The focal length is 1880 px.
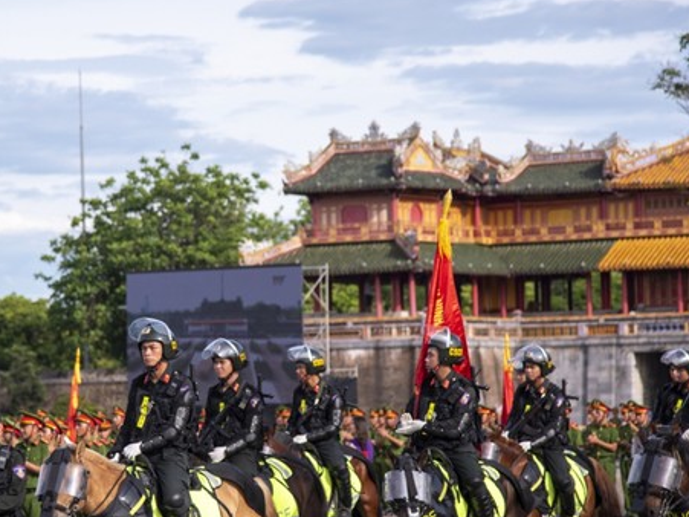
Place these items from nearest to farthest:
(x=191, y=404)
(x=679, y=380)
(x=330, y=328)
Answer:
1. (x=191, y=404)
2. (x=679, y=380)
3. (x=330, y=328)

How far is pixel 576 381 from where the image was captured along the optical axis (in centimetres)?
7375

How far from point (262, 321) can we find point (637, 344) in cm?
2897

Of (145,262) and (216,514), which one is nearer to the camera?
(216,514)

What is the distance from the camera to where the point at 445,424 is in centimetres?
1712

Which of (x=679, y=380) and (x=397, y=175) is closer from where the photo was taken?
(x=679, y=380)

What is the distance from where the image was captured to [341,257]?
7975cm

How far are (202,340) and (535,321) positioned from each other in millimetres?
31571

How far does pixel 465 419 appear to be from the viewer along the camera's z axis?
17.2m

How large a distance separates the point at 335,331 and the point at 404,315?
2.87 meters

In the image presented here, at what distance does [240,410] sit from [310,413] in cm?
315

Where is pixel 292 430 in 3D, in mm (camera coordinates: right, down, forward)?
(-568, 1882, 20500)

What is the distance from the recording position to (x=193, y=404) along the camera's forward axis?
1531 cm

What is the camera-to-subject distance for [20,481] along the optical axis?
15047 millimetres

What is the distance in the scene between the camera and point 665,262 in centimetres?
7617

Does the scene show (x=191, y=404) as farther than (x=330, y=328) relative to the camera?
No

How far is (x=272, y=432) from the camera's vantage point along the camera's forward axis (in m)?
20.5

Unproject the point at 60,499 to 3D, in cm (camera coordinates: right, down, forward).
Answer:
(-212, 179, 1390)

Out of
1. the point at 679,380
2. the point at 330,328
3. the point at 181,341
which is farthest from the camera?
the point at 330,328

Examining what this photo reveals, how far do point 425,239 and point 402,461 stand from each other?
208 ft

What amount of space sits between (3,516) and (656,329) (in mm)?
59419

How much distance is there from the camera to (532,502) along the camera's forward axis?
1807 centimetres

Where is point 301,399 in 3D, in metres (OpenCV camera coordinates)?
(-0.47, 1.56, 20.71)
